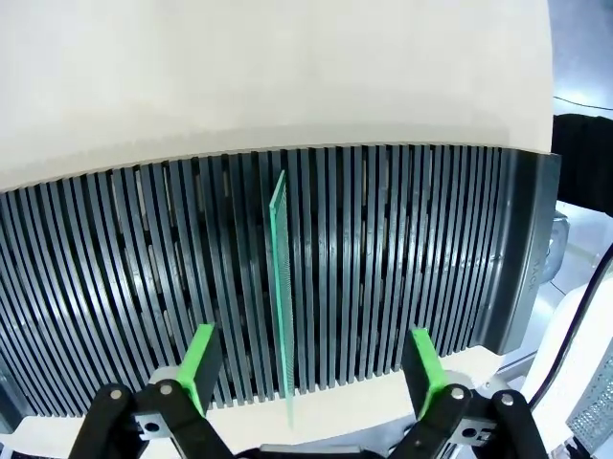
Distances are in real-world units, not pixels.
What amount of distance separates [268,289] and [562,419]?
86.6cm

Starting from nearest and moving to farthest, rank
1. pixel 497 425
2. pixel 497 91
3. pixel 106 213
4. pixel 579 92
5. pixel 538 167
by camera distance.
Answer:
pixel 497 425, pixel 106 213, pixel 538 167, pixel 497 91, pixel 579 92

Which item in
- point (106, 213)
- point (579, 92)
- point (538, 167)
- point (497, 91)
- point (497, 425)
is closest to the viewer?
point (497, 425)

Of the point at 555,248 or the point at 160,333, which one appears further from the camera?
the point at 555,248

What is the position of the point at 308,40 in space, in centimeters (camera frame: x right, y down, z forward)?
(0.1, -12.0, 18.5)

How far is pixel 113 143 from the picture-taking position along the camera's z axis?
0.18m

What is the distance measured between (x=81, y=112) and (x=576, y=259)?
2019mm

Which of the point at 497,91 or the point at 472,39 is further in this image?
the point at 497,91

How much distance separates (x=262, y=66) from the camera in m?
0.18

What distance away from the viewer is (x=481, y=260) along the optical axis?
0.25 metres

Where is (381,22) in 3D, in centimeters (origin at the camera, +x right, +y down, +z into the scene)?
(4.9, -14.2, 19.1)

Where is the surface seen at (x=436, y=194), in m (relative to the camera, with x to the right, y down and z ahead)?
(0.087, -0.029, 0.218)

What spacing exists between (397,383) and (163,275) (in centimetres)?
24.0

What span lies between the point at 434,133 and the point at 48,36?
0.884 ft

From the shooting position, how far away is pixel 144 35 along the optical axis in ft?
0.52

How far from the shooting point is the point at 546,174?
0.21 m

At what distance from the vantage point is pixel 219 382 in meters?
0.23

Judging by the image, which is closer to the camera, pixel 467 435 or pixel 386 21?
pixel 467 435

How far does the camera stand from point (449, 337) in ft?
0.88

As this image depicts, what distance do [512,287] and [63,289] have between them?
0.33 m

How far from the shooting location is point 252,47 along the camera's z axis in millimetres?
179

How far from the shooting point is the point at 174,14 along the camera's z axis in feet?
0.52

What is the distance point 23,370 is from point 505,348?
0.40m
